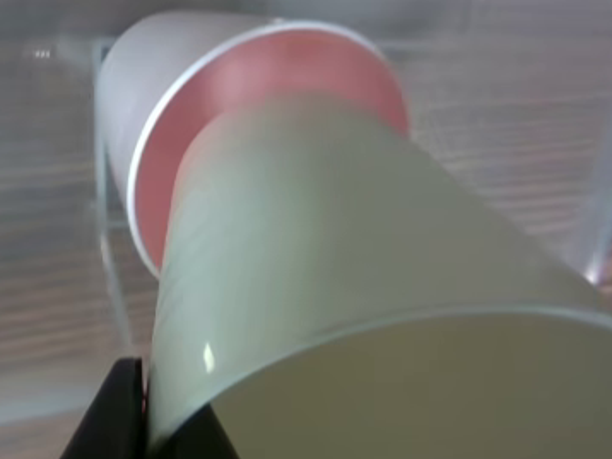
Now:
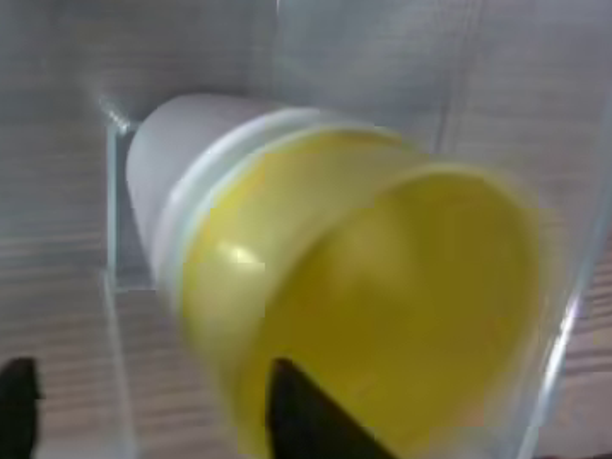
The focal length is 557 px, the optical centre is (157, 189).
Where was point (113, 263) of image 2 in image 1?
[103, 195]
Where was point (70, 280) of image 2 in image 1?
[58, 217]
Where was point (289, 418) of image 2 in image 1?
on the gripper
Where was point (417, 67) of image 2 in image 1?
out of view
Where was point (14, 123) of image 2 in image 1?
out of view
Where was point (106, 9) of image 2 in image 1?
out of view
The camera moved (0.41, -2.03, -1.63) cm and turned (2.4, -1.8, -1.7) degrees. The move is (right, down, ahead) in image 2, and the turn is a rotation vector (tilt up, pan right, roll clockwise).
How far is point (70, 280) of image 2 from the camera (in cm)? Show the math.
Match in image 1: (58, 217)
Lens distortion: small
With the camera's turn undone = (58, 217) rotated by (-2.4, 1.8, 1.7) degrees = (75, 238)
Shift in y = 238 - 280 = -42 px
Pixels from centre = 238 - 189 = 49 px
Depth = (focal length * move down - pixels from centre * move ahead) / shift = (557 * (-2.03) - 49 * (-1.63)) / (-42) = (-1130.71 - (-79.87)) / (-42) = -1050.84 / (-42) = 25.0 cm
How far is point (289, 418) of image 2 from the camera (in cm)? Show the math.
Match in image 1: it moves with the camera, so can't triangulate
Depth ~ 7.9 cm
